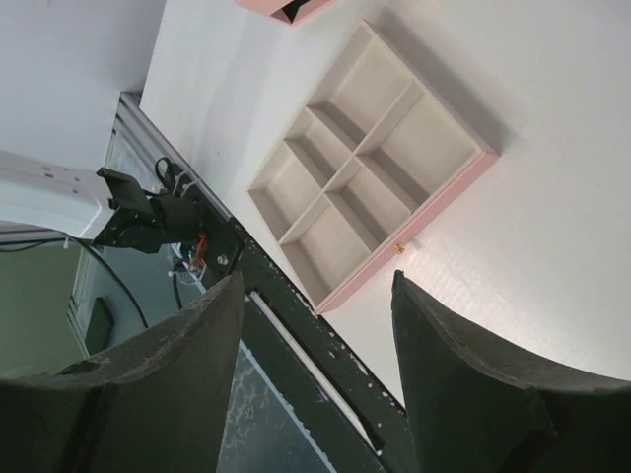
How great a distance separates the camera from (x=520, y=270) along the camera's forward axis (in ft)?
1.038

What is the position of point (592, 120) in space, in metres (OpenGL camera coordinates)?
(0.184, 0.077, -0.278)

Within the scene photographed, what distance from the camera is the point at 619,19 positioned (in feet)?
0.868

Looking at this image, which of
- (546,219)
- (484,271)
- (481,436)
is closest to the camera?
(481,436)

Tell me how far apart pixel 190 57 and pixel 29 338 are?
1190 millimetres

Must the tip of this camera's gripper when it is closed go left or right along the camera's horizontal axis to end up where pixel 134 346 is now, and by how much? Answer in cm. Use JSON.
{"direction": "left", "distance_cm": 3.7}

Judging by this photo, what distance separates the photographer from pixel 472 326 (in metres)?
0.097

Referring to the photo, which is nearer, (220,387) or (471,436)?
(471,436)

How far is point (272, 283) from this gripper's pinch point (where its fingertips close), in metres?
0.362

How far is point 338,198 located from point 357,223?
0.110 feet

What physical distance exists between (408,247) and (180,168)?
38.0 centimetres

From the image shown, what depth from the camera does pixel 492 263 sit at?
33.0 cm

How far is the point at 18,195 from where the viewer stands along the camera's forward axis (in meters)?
0.396

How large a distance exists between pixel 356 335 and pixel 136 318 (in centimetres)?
47.7

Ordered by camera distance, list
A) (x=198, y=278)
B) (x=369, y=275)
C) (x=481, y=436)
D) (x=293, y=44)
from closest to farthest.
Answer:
1. (x=481, y=436)
2. (x=369, y=275)
3. (x=293, y=44)
4. (x=198, y=278)

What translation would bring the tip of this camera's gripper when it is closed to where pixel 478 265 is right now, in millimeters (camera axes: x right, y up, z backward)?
(130, -6, -189)

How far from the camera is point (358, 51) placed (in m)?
0.391

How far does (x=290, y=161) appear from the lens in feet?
1.527

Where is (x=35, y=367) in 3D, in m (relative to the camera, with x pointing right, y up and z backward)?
(-0.898, -0.420, -1.364)

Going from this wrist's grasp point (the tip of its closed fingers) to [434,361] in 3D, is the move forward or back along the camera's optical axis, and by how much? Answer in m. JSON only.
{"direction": "back", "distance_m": 0.055}

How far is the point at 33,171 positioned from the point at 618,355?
1.684ft

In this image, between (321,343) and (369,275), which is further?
(321,343)

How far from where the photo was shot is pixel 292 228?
436mm

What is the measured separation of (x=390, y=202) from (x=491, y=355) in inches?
12.17

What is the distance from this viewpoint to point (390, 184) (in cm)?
36.6

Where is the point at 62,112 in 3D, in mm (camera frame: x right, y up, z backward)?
(-414, 203, -696)

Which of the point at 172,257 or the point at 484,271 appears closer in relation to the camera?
the point at 484,271
